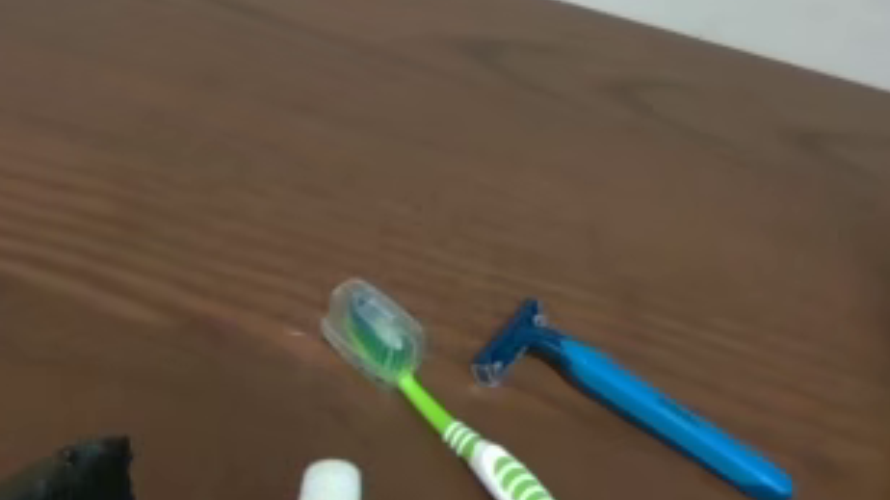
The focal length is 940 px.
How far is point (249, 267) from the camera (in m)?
0.34
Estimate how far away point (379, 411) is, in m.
0.31
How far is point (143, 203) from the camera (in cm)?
35.7
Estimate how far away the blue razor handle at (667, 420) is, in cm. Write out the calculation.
Physical size ≈ 9.8 cm
Endpoints: (540, 338), (786, 496)
Size in the image = √((786 - 540)² + (496 - 338)²) = 292 px
Distance from the camera = focal length × physical size / size in the image = 940 × 9.8 / 292 = 31.5 cm
